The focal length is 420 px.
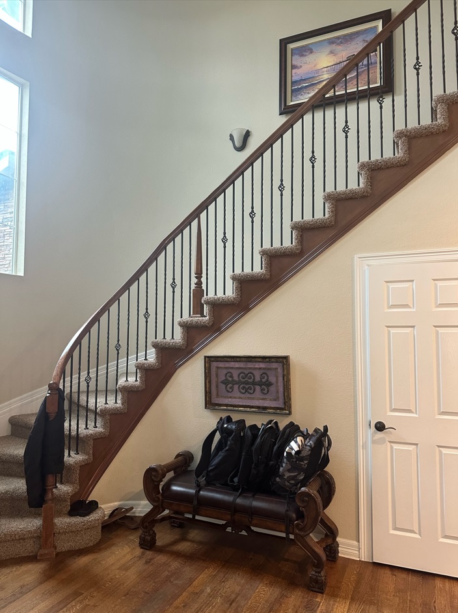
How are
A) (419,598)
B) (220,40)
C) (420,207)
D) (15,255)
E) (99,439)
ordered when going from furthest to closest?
(220,40) > (15,255) > (99,439) > (420,207) > (419,598)

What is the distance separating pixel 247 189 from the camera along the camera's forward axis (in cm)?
462

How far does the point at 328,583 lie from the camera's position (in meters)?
2.55

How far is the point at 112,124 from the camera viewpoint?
483 centimetres

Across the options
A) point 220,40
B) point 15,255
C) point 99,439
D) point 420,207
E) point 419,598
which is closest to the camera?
point 419,598

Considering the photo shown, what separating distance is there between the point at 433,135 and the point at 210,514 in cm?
293

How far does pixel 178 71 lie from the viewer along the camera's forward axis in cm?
502

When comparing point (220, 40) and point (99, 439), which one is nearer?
point (99, 439)

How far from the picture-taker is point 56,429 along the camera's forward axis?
298cm

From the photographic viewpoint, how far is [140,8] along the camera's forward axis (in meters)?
4.95

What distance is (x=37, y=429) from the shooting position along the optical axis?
9.65 ft

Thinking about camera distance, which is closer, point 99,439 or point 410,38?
point 99,439

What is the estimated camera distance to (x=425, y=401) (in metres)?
2.74

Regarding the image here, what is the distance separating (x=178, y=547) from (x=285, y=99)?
438cm

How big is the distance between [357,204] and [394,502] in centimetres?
202

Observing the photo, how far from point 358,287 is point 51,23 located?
4.16 m

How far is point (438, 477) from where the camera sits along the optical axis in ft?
8.79

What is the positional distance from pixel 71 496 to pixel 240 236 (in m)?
2.89

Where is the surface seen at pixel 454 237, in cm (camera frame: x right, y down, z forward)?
(145, -44, 274)

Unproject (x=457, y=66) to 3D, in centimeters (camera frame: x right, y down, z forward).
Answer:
(155, -164, 289)

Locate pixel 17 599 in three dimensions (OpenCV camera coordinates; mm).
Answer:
(-1191, 1648, 2389)

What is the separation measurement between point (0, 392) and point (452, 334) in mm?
3711

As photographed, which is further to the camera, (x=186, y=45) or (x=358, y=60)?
(x=186, y=45)
